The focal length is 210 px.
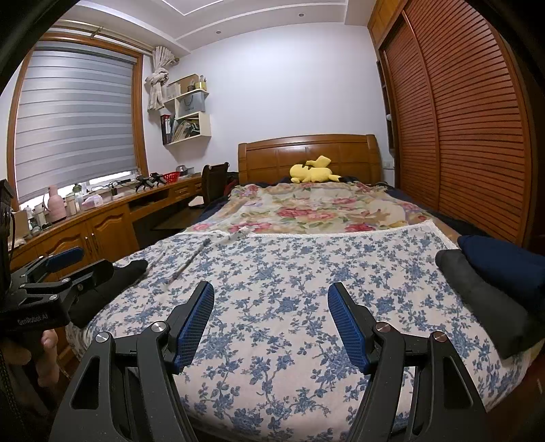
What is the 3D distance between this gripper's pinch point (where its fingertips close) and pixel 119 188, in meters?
2.13

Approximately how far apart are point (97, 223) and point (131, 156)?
122.1 cm

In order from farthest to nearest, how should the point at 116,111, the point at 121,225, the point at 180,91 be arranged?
the point at 180,91 > the point at 116,111 > the point at 121,225

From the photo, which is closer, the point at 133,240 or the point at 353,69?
the point at 133,240

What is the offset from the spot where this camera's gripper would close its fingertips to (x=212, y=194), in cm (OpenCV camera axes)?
(-56.5, -39.8, 177.5)

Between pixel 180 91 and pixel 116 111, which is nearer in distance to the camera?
pixel 116 111

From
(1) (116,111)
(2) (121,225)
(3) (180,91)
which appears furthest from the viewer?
(3) (180,91)

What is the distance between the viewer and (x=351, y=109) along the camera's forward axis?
6.242ft

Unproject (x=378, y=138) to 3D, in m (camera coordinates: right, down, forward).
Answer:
(1.174, -1.054, 1.942)

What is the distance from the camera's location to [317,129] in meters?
2.06

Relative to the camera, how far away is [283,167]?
7.152 ft

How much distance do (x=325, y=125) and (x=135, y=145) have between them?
2.17 m

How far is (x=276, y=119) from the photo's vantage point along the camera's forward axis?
6.907ft

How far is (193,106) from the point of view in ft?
6.83

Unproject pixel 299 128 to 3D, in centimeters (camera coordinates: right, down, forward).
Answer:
(30.3, -115.2, 209.9)

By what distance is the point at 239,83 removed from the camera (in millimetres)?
2018

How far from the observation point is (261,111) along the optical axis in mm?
2099

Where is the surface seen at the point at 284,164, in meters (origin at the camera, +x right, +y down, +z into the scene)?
(0.131, -0.739, 2.169)

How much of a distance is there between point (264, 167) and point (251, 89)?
3.204 ft

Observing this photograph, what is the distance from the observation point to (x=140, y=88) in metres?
1.72

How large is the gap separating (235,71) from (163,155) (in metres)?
1.41

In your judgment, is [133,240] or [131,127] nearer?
[133,240]

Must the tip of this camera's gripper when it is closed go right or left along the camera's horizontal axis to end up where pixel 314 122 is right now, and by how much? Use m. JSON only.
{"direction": "right", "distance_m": 0.459}

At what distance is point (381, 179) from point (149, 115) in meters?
2.91

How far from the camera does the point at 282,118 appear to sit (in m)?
2.09

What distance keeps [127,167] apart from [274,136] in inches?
66.74
